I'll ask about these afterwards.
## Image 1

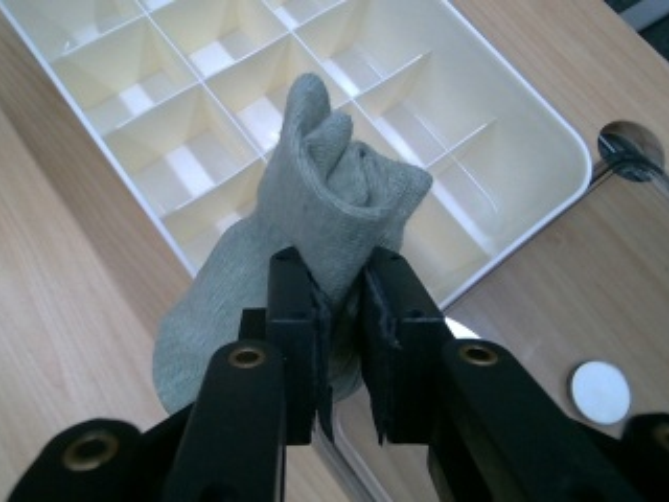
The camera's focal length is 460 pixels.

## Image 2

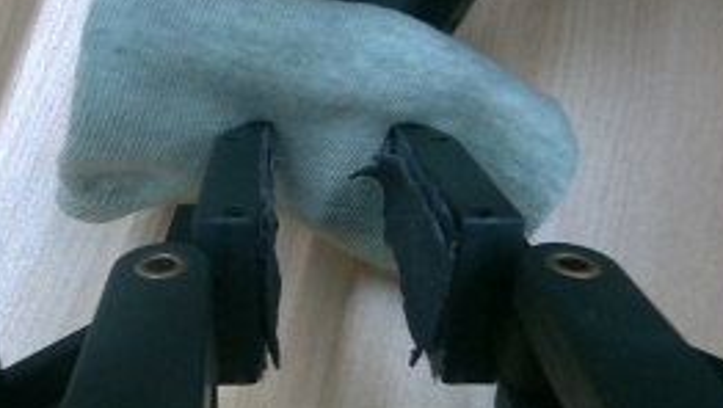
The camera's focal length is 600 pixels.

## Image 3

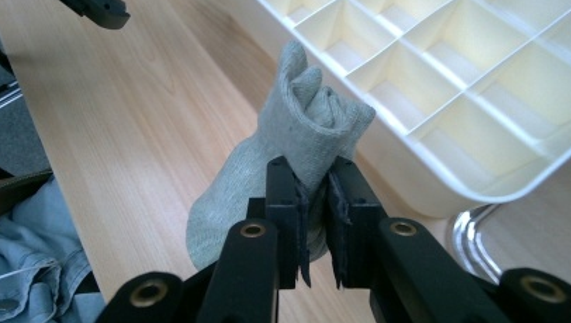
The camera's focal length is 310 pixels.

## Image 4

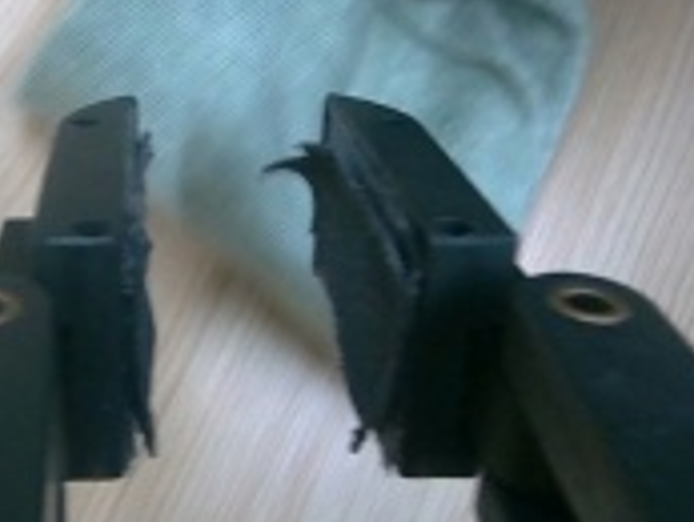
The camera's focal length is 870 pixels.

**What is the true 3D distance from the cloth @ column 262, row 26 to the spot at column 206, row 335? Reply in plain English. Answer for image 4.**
It's about 0.051 meters.

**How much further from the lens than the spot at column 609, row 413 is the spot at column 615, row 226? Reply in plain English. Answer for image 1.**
Roughly 0.041 meters.

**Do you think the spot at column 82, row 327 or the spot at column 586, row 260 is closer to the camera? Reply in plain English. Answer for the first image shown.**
The spot at column 82, row 327 is nearer.

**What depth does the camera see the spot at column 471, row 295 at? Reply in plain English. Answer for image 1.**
About 0.287 meters from the camera.

